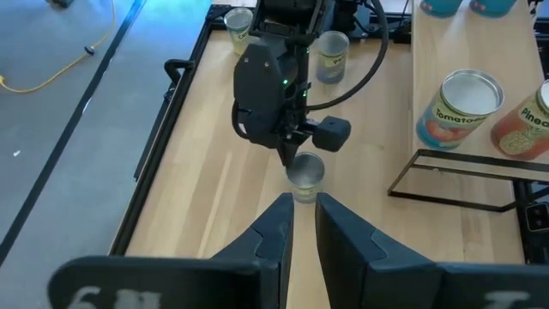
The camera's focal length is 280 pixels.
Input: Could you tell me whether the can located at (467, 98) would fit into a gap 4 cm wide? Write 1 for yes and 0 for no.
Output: 0
